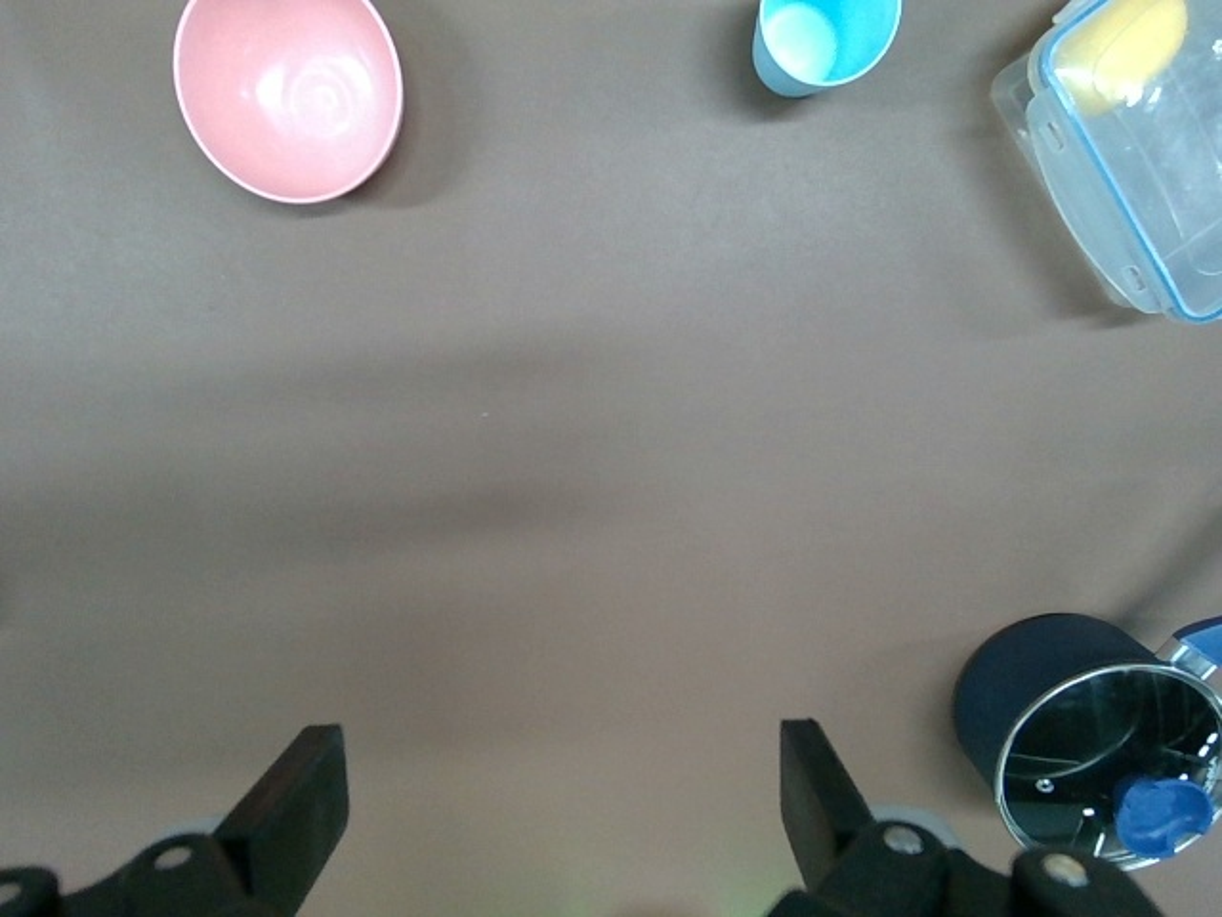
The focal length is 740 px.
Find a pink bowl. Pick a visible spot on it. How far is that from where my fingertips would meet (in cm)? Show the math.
Where the fingertips would meet: pixel (566, 730), depth: about 16.4 cm
Pink bowl: pixel (291, 85), depth: about 47.2 cm
Forward = object depth - fingertip depth = 47.2 - 16.4 = 30.8 cm
Right of the fingertips: about -19.8 cm
Down from the fingertips: about -30.2 cm
Distance = sqrt(forward^2 + right^2 + down^2) = sqrt(30.8^2 + (-19.8)^2 + (-30.2)^2) = 47.5 cm
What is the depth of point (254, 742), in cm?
61.5
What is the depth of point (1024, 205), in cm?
49.7
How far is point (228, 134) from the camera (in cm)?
46.0
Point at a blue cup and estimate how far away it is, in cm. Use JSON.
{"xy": [816, 46], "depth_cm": 47.1}
